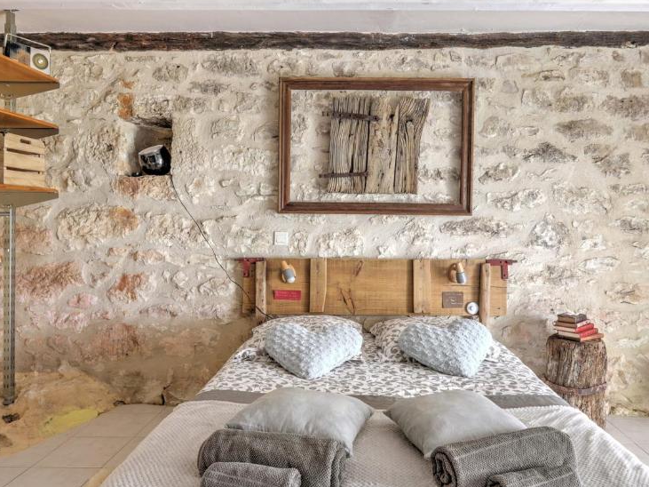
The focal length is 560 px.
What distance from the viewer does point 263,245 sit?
11.2 feet

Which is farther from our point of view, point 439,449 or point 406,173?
point 406,173

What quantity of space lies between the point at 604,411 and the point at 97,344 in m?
3.01

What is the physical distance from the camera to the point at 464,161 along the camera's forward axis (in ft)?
10.9

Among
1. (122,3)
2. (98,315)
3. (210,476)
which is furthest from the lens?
(98,315)

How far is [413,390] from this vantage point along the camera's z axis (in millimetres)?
2297

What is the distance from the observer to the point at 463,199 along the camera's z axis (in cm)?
332

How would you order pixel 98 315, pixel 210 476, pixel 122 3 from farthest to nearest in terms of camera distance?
1. pixel 98 315
2. pixel 122 3
3. pixel 210 476

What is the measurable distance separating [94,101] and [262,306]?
5.31 feet

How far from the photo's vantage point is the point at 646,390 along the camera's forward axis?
329 cm

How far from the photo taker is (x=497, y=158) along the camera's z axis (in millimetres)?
3347

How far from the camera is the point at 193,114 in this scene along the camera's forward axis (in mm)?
3453

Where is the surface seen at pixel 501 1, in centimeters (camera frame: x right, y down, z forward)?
(87, -119, 279)

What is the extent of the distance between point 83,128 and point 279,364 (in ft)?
6.51

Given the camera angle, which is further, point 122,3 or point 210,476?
point 122,3

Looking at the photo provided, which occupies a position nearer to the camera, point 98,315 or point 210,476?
point 210,476

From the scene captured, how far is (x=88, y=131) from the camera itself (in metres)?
3.50

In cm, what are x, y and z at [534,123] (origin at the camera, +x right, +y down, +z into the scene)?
(125, -71, 334)

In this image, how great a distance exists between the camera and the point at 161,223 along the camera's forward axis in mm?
3448

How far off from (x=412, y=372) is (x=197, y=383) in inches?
59.7

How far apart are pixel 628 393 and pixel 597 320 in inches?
18.9

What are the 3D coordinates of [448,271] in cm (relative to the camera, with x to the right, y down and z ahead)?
(74, 17, 333)

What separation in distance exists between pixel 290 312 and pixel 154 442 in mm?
1709
